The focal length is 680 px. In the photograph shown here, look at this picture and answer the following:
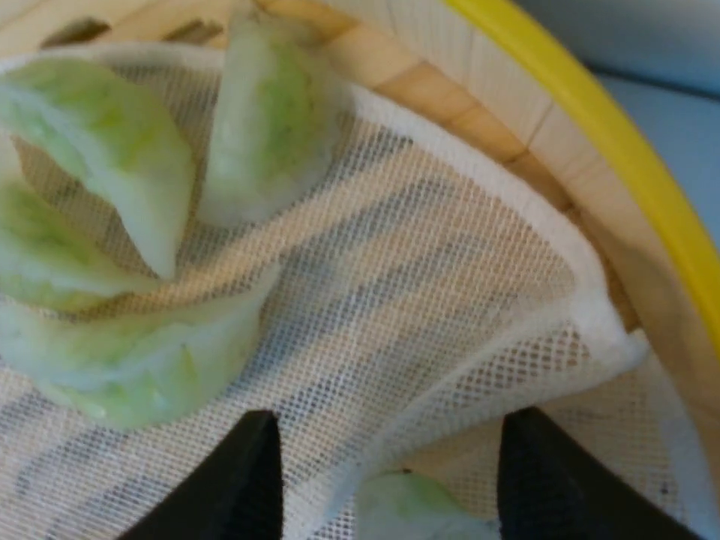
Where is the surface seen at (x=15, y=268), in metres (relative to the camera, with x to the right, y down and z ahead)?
(-0.069, 0.000, 0.137)

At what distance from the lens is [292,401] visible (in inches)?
5.60

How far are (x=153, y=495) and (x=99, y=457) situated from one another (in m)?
0.015

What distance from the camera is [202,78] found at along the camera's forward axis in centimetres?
14.5

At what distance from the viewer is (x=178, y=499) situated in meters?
0.086

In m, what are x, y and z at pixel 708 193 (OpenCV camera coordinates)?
(0.081, -0.018, 0.160)

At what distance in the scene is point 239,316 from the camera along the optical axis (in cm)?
14.0

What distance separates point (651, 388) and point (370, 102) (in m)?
0.077

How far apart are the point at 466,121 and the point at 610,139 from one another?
4.2cm

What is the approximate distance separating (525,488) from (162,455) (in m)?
0.084

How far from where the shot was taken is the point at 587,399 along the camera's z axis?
0.127 m

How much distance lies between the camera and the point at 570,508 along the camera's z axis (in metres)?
0.082

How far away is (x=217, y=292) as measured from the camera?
145mm

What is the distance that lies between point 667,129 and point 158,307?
0.397 ft

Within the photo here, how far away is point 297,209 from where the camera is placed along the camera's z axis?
143 millimetres

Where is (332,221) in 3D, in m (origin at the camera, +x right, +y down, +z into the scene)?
(-0.006, -0.010, 0.142)

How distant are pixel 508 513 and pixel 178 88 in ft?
0.346

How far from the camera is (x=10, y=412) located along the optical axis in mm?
154
